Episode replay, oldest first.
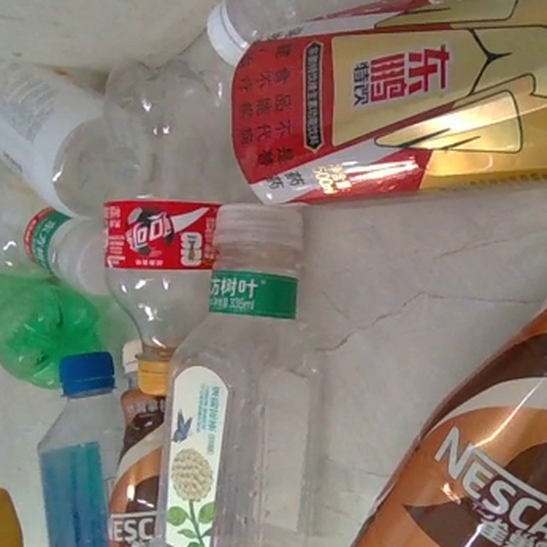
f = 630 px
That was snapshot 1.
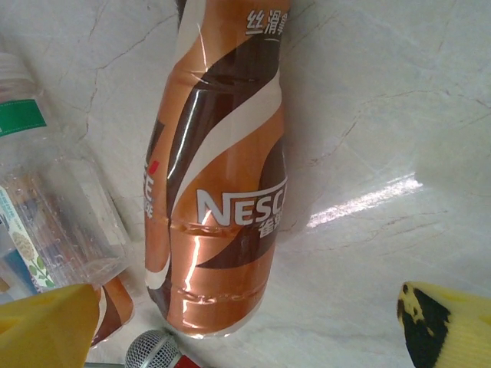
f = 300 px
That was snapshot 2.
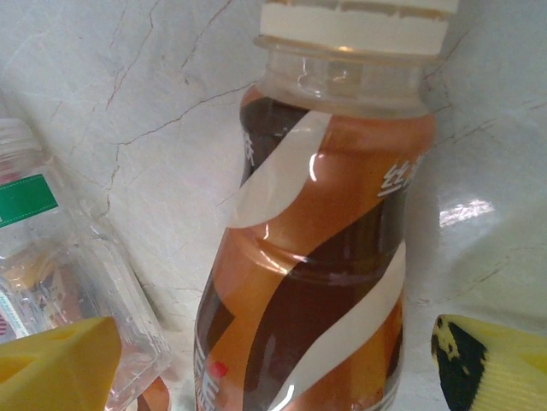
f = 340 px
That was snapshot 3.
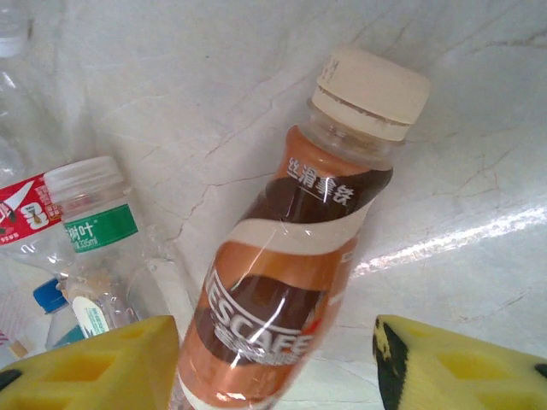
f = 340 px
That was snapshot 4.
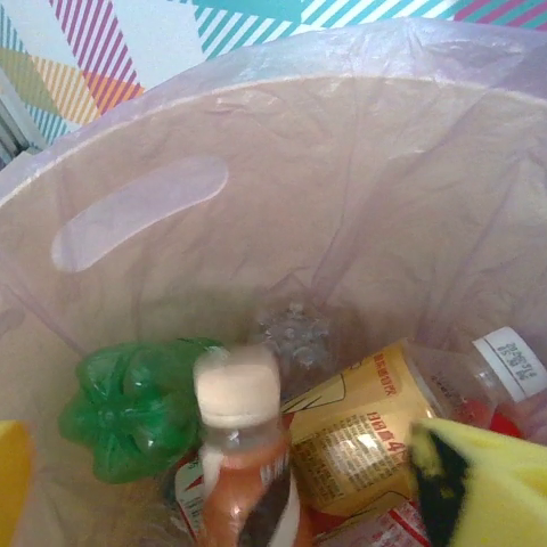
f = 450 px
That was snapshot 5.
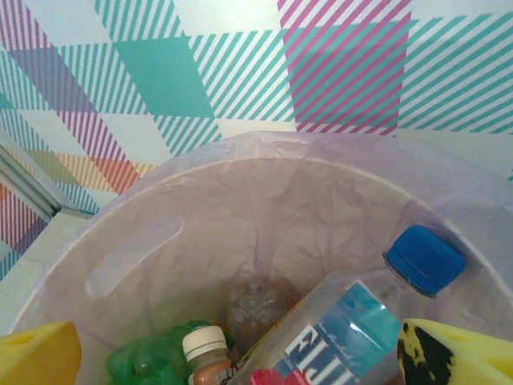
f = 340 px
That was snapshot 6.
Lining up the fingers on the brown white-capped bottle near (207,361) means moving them 0.020 meters left and 0.133 meters down.
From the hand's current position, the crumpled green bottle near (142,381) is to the left.
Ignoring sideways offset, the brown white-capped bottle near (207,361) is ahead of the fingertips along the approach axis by 0.104 meters.
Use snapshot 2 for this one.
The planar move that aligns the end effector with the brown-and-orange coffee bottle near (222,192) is 0.008 meters left and 0.026 meters up.
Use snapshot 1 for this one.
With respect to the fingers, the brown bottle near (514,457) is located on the right.
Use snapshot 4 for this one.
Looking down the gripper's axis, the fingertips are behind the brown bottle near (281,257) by 0.019 meters.
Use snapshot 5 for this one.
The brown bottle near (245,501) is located 0.082 meters from the end effector's fingertips.
